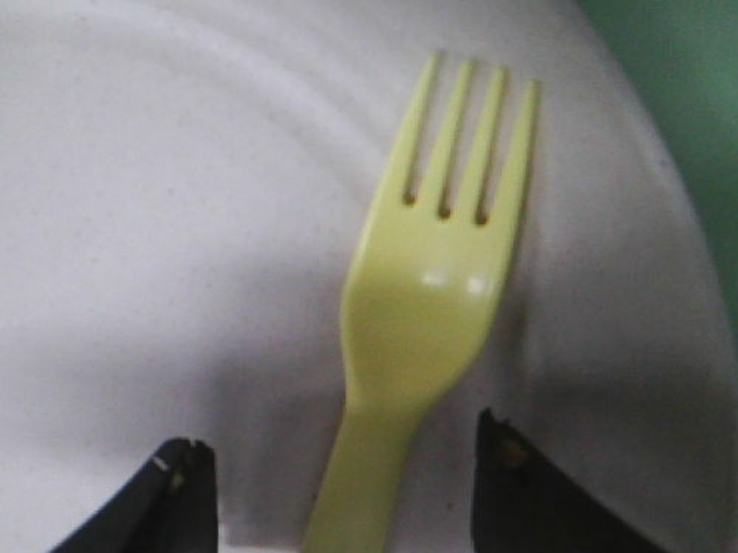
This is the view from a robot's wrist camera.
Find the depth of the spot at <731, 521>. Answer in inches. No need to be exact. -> The camera is 4 inches from the spot at <731, 521>.
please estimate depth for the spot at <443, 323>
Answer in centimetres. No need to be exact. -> Roughly 12 centimetres from the viewpoint.
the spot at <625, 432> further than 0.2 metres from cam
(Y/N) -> N
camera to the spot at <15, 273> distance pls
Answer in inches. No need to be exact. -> Close to 5 inches.
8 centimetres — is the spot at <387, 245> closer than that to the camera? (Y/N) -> N
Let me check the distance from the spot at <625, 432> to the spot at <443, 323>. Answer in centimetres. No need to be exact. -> Around 3 centimetres.
